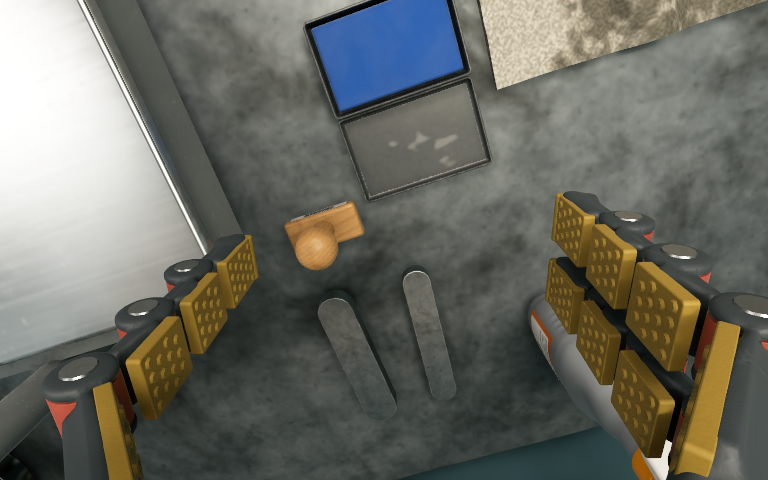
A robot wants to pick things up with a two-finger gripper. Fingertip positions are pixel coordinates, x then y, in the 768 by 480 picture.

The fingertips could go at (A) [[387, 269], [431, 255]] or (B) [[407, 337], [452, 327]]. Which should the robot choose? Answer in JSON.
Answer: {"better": "B", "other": "slips"}

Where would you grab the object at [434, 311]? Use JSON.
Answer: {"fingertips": [[405, 337], [453, 326]]}

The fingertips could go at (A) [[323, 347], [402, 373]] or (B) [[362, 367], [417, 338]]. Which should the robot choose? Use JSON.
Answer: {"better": "A", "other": "finger_hits_object"}

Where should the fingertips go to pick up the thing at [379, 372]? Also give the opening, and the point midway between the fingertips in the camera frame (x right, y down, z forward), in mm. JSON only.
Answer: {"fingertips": [[333, 362], [386, 344]], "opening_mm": 55, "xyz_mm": [-23, 108, 431]}

